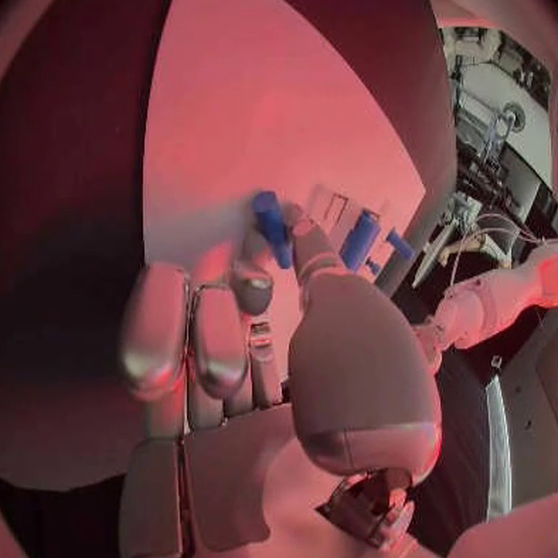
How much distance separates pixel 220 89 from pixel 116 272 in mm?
89

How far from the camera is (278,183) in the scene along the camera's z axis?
112 millimetres

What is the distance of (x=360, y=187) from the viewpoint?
159 millimetres

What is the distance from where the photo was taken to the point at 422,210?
32.8cm

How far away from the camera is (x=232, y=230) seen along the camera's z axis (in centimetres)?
11.2

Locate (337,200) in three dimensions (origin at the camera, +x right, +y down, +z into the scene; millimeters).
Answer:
(44, -49, 138)

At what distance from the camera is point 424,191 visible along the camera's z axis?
276 millimetres

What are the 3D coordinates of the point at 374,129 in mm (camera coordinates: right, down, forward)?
(78, -100, 129)

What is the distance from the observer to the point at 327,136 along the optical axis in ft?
0.363

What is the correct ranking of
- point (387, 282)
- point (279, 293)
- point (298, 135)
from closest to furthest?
1. point (298, 135)
2. point (279, 293)
3. point (387, 282)

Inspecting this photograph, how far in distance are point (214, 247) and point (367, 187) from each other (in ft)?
0.479

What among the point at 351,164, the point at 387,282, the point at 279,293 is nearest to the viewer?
the point at 351,164

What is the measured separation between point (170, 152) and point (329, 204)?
4.63 inches

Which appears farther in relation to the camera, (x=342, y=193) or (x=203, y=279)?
(x=342, y=193)

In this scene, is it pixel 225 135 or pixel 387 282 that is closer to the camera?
pixel 225 135

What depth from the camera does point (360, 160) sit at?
0.461 ft

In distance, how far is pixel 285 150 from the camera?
0.102m

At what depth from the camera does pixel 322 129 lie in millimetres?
106

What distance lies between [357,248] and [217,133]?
0.133 m

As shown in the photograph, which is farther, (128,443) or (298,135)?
(128,443)

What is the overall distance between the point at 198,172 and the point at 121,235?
4.6 cm

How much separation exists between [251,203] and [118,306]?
0.312 ft

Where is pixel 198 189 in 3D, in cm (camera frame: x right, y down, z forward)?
(-3.9, -3.6, 8.6)
